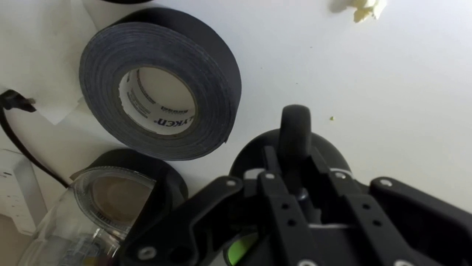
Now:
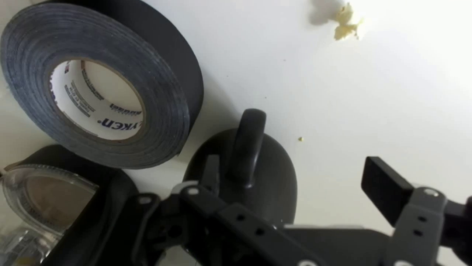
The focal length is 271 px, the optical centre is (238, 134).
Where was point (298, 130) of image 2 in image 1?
[329, 110]
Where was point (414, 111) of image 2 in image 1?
[436, 78]
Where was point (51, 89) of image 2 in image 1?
[119, 96]
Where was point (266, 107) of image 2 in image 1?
[297, 92]
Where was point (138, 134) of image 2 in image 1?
[190, 127]
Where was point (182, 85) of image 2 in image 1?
[227, 78]
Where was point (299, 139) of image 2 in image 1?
[331, 118]
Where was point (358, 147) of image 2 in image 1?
[386, 119]
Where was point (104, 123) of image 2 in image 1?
[159, 122]
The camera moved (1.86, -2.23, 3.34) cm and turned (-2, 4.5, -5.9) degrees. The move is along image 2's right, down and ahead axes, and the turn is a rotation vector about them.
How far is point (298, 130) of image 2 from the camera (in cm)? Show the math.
In image 1: (329, 110)
Lens distortion: small
Corrected for the turn = (329, 110) rotated by (2, -4.5, 5.9) degrees = (309, 109)
Shift in y = 109 - 130 = -21 px
Pixels from centre = 109 - 134 = -25 px
Depth = (focal length · move down - pixels from centre · move ahead) / shift = (271 · (-2.23) - (-25) · 3.34) / (-21) = (-604.33 - (-83.5)) / (-21) = -520.83 / (-21) = 24.8 cm
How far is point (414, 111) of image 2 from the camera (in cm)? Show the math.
In image 1: (436, 78)
Lens distortion: small
Corrected for the turn = (436, 78) rotated by (2, -4.5, 5.9) degrees = (411, 90)
Shift in y = 90 - 111 = -21 px
Pixels from centre = 90 - 134 = -44 px
Depth = (focal length · move down - pixels from centre · move ahead) / shift = (271 · (-2.23) - (-44) · 3.34) / (-21) = (-604.33 - (-146.96)) / (-21) = -457.37 / (-21) = 21.8 cm
